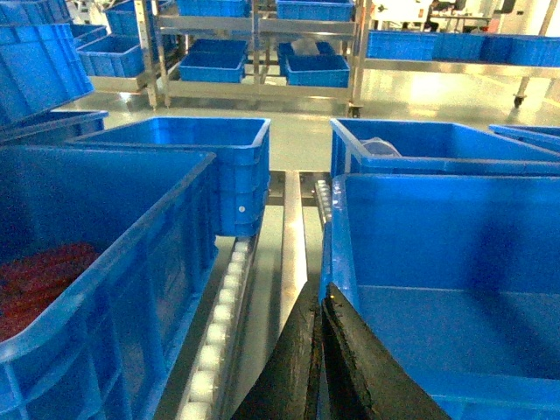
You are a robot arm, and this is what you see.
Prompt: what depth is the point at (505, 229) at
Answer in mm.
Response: Depth: 448 mm.

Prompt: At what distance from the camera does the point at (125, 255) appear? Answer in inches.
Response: 9.5 in, roughly.

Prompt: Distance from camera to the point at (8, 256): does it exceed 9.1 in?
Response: Yes

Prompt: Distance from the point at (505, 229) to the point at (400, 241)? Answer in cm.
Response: About 13.2 cm apart.

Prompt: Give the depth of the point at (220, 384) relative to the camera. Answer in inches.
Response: About 13.9 in from the camera.

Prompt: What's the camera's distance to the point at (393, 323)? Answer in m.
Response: I'd estimate 0.431 m.

